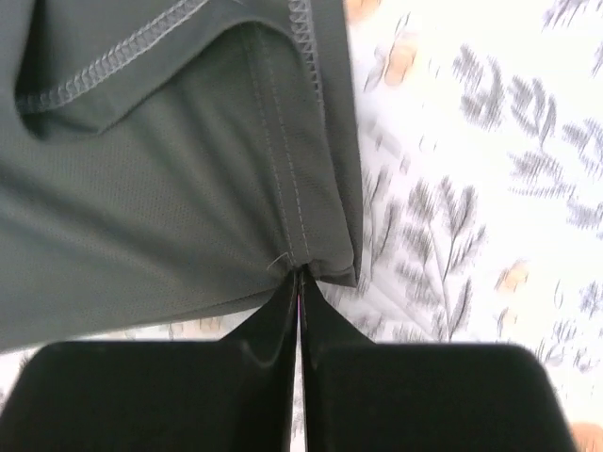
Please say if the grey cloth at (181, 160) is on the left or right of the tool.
My answer: left.
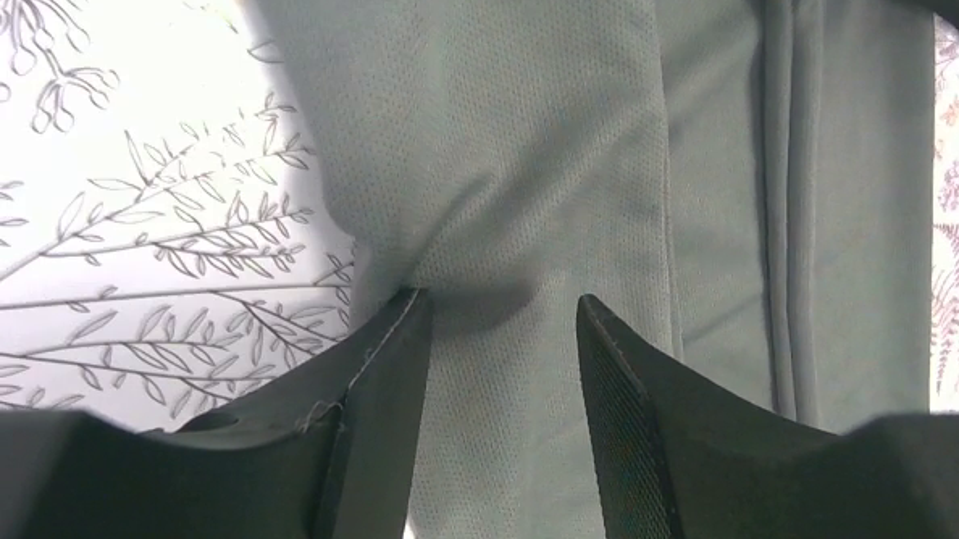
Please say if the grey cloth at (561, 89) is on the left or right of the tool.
My answer: right.
